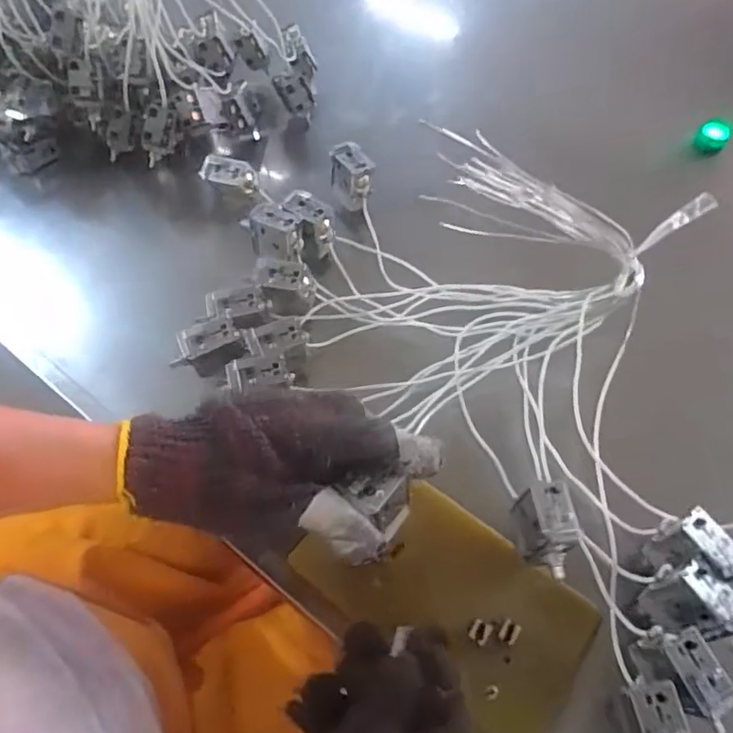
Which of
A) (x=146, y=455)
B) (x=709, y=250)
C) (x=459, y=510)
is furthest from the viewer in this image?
(x=709, y=250)

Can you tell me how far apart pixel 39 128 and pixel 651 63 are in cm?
172.9

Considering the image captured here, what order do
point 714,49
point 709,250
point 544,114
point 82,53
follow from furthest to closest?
point 544,114 → point 714,49 → point 709,250 → point 82,53

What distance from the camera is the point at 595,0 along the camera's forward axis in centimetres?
160.1

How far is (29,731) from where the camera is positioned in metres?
0.305

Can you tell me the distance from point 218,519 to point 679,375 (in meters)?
0.690

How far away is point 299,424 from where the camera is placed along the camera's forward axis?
314 millimetres

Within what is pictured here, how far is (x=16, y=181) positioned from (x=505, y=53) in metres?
1.586

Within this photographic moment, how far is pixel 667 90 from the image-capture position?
5.747 ft

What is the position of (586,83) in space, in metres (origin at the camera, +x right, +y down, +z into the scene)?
(0.674, -0.864, 1.813)

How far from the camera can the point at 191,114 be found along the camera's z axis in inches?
21.07

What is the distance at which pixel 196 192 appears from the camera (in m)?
0.589

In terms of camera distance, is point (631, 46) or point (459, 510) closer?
point (459, 510)

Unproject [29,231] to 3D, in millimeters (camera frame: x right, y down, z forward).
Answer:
(-318, -127, 572)

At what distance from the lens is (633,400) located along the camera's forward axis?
0.797m

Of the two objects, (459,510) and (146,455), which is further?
(459,510)

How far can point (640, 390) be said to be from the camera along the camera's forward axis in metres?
0.796

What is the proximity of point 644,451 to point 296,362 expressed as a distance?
0.573m

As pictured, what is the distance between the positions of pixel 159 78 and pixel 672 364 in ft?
2.258

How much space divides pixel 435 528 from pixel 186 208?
39.1cm

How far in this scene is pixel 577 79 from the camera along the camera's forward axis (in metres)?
1.805

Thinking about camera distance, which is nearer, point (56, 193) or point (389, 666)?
point (389, 666)

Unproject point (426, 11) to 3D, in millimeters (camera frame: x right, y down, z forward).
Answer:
(162, -954, 1597)
